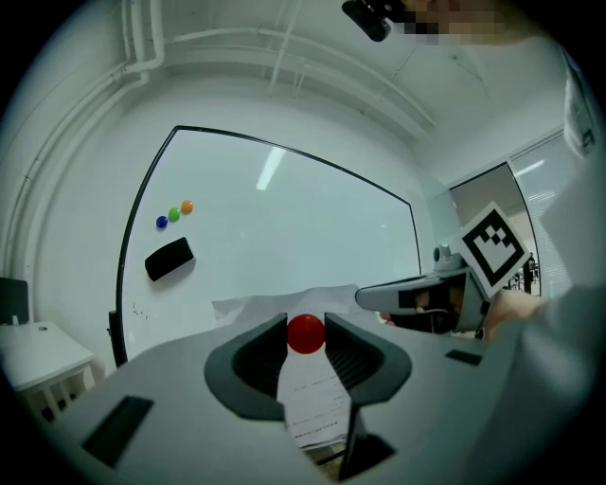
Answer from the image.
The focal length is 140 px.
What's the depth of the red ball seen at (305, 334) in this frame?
8.7 centimeters
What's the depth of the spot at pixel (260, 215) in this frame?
35.4 centimeters
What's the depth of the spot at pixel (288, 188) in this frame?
40.6 centimeters
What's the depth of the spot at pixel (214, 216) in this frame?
30.4 centimeters
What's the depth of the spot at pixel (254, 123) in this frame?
78.9 centimeters
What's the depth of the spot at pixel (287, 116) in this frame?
93.4 centimeters
